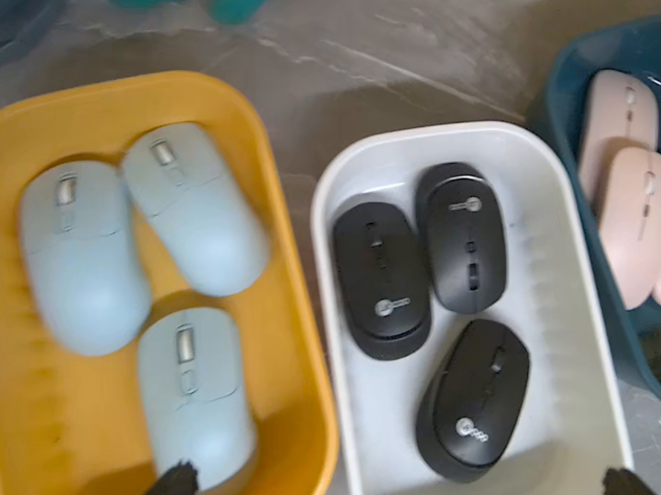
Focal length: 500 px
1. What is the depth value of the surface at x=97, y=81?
Around 35.7 centimeters.
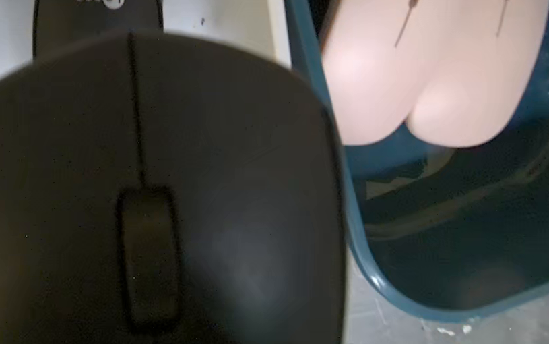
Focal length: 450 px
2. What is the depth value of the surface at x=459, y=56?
Around 24.3 centimeters.
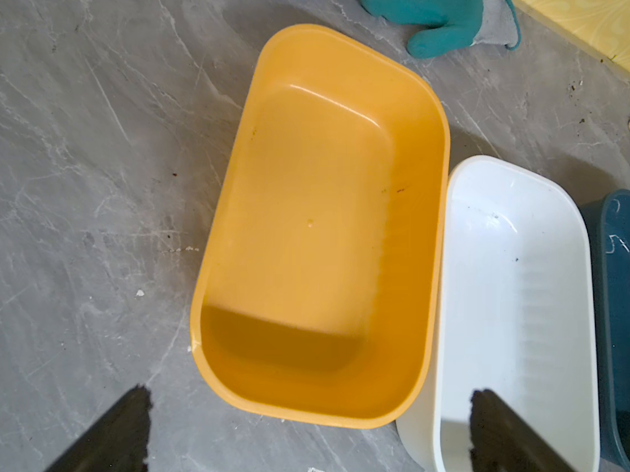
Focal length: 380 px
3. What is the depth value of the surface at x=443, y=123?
Around 29.9 centimeters.
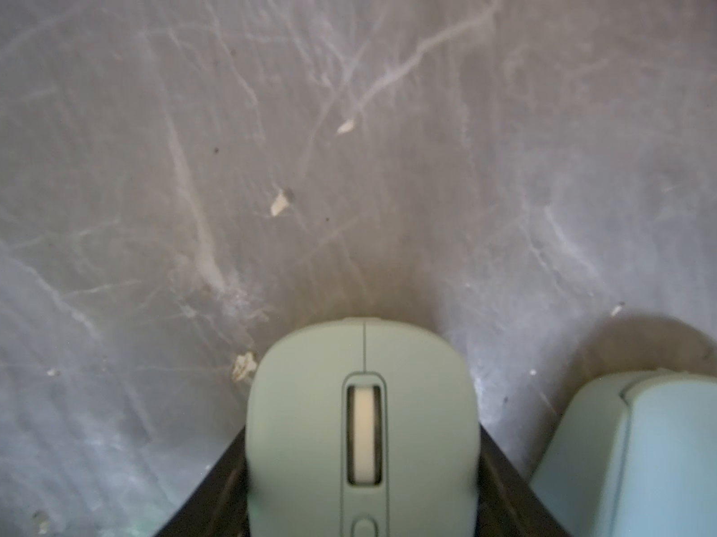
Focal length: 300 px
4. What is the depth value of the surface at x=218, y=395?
Around 9.5 centimeters.
